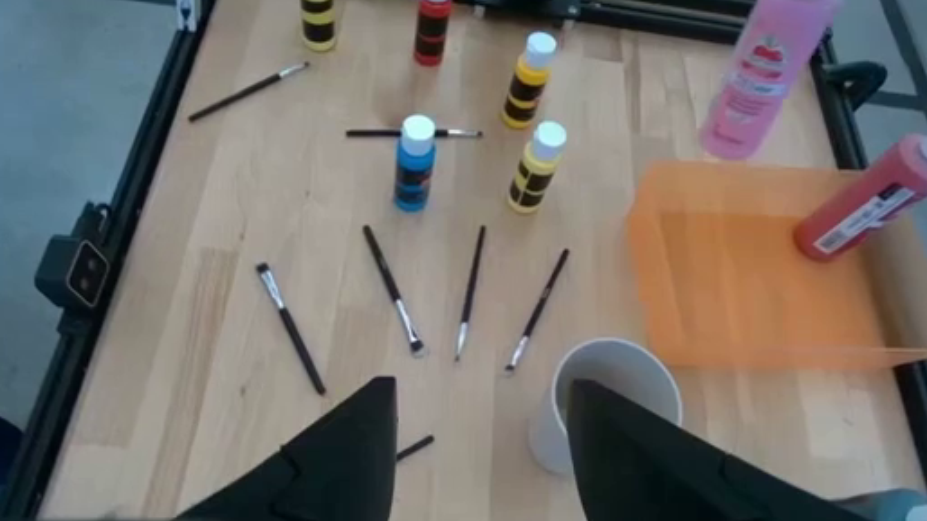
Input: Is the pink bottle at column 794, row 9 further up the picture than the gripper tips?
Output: Yes.
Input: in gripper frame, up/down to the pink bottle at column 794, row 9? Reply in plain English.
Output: 104 mm up in the wrist view.
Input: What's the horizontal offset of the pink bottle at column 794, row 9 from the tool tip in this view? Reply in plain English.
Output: I'd say 231 mm right.
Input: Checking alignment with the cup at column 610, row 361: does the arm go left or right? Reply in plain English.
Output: The answer is right.
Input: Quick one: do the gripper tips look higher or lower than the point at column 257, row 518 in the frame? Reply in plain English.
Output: In the frame, the gripper tips appear higher than the point at column 257, row 518.
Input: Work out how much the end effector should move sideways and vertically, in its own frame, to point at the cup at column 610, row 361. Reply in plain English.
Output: You'd move 112 mm right and 125 mm down.
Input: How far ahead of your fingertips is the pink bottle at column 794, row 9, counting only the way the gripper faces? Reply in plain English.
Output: The pink bottle at column 794, row 9 is 340 mm ahead.
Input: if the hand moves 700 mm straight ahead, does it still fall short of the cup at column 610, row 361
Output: no
